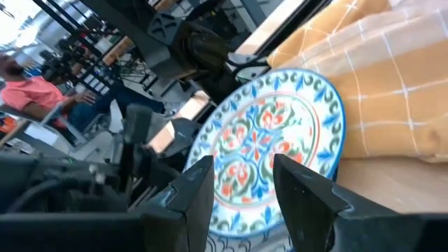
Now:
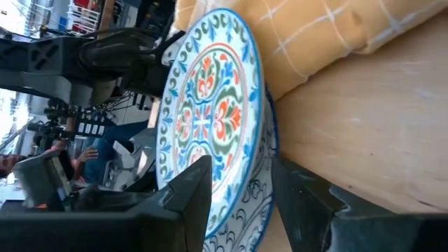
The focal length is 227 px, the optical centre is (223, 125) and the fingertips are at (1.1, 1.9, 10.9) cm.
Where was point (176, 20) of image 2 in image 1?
[271, 56]
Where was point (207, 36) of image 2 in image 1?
[293, 84]
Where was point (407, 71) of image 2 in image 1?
out of view
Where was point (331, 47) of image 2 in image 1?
[402, 144]
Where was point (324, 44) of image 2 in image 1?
[397, 140]
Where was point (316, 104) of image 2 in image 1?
[367, 175]
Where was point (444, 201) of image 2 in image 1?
out of view
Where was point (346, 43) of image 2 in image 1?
[417, 148]
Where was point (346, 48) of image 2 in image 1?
[415, 151]
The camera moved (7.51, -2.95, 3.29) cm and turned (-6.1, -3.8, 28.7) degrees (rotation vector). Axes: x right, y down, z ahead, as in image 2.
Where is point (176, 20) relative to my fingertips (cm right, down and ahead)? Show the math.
In image 1: (271, 56)
Lens distortion: small
Corrected for the turn = (271, 56) rotated by (6.1, 3.8, -28.7) degrees = (241, 9)
Parallax in x = 241 - 176 = 65 px
Pixels from centre = 241 - 223 = 18 px
Depth = (focal length × move right - pixels from centre × move ahead) / parallax = (227 × 7.51 - 18 × 3.29) / 65 = (1704.77 - 59.22) / 65 = 1645.55 / 65 = 25.3 cm
Right of the camera = (x - centre x) × depth / focal length = (176 - 223) × 25.3 / 227 = -5.2 cm
Down from the camera = (y - centre y) × depth / focal length = (20 - 125) × 25.3 / 227 = -11.7 cm
From the fingertips = (right, down, depth) - fingertips = (-5.2, -11.7, 25.3) - (1.1, 1.9, 10.9) = (-6.3, -13.6, 14.4) cm
Between the fingers? no
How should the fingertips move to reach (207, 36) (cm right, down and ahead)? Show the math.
In image 1: (293, 84)
Lens distortion: small
Corrected for the turn = (293, 84) rotated by (6.1, 3.8, -28.7) degrees = (276, 24)
Parallax in x = 276 - 207 = 69 px
Pixels from centre = 276 - 223 = 53 px
Depth = (focal length × move right - pixels from centre × move ahead) / parallax = (227 × 7.51 - 53 × 3.29) / 69 = (1704.77 - 174.37) / 69 = 1530.4 / 69 = 22.2 cm
Right of the camera = (x - centre x) × depth / focal length = (207 - 223) × 22.2 / 227 = -1.6 cm
Down from the camera = (y - centre y) × depth / focal length = (36 - 125) × 22.2 / 227 = -8.7 cm
From the fingertips = (right, down, depth) - fingertips = (-1.6, -8.7, 22.2) - (1.1, 1.9, 10.9) = (-2.7, -10.6, 11.3) cm
Between the fingers? no
